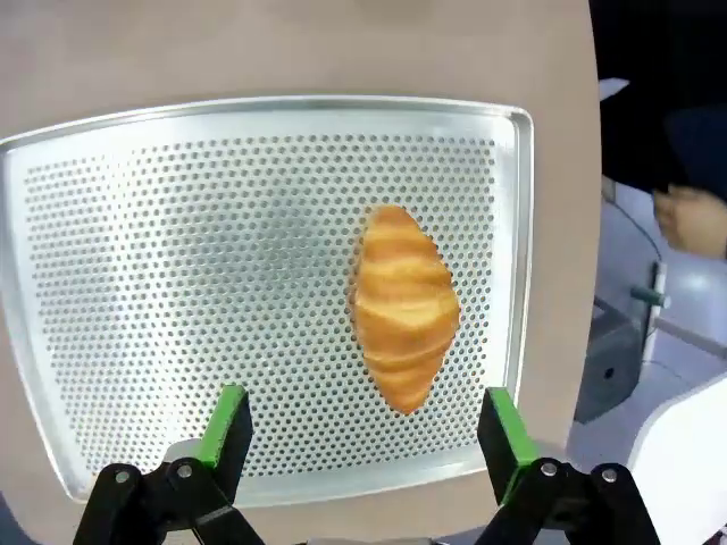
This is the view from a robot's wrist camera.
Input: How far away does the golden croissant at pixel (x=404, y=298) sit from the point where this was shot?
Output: 24.5 cm
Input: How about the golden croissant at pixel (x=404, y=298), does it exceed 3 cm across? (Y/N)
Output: Y
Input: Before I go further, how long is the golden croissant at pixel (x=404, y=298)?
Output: 12.9 cm
